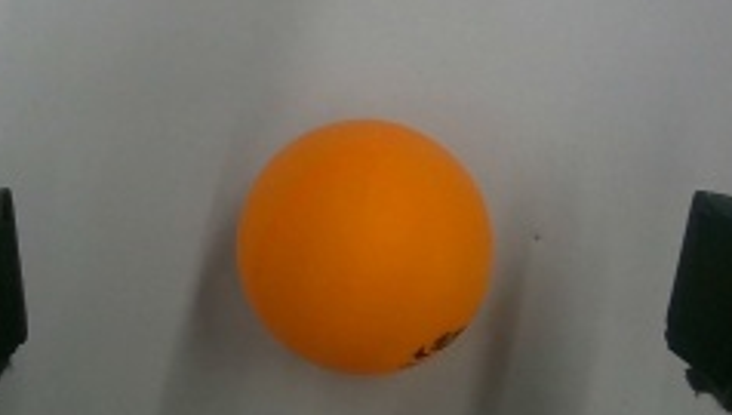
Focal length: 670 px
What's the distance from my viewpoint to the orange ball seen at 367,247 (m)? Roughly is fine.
About 0.10m
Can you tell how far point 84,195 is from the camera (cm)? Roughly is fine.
About 14cm
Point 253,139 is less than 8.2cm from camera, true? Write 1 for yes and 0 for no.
0
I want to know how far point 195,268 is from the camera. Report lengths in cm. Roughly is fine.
About 13cm
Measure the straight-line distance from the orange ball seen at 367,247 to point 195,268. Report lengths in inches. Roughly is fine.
About 2in
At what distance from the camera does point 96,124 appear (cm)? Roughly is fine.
About 14cm
